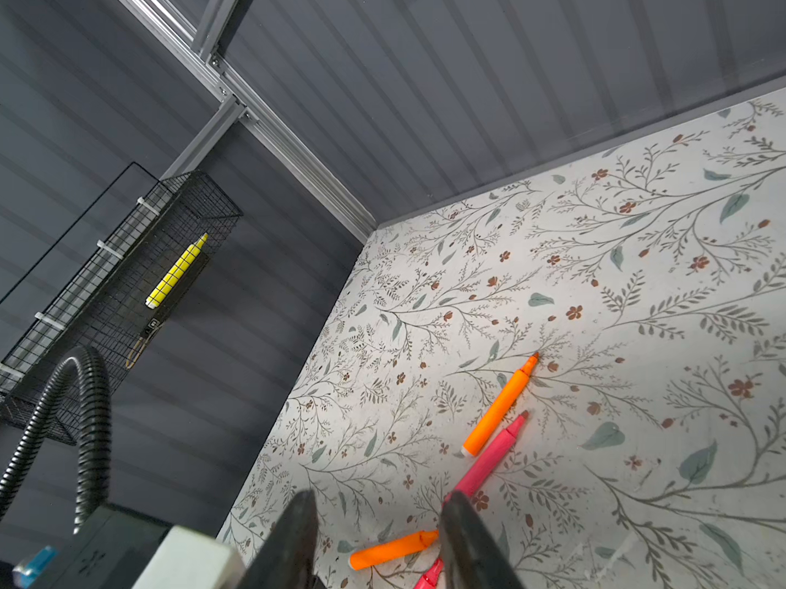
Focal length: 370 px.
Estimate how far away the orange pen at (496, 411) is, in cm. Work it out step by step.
Physical span ~ 11.8 cm
Endpoints: (468, 452), (538, 354)
Span in pixels = sqrt((538 - 468)**2 + (452 - 354)**2) = 120 px
Distance from the camera = focal length * physical span / span in pixels = 370 * 11.8 / 120 = 36.4 cm
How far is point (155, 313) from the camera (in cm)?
49.9
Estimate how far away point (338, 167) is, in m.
0.81
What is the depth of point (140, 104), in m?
0.64
